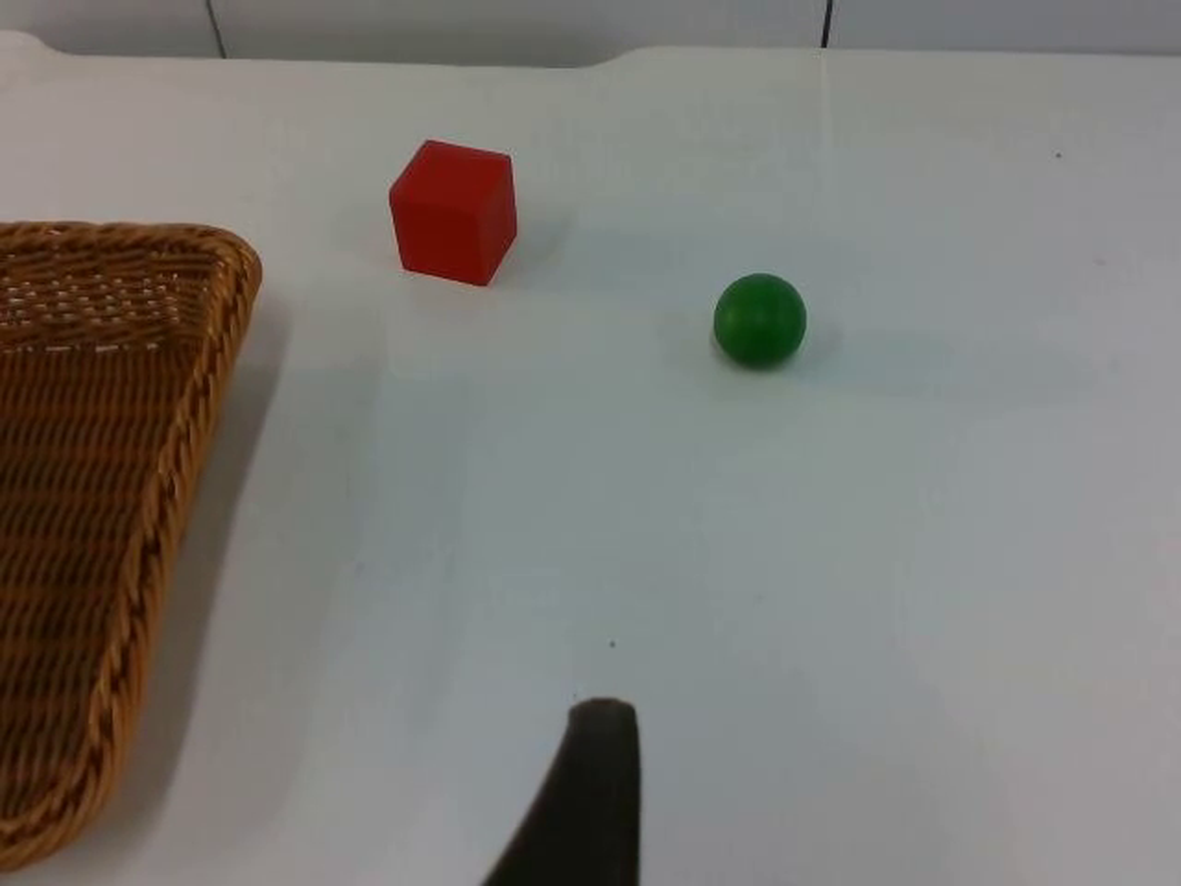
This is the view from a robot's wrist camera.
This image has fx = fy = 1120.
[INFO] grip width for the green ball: 4.3 centimetres
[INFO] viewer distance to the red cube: 54.8 centimetres
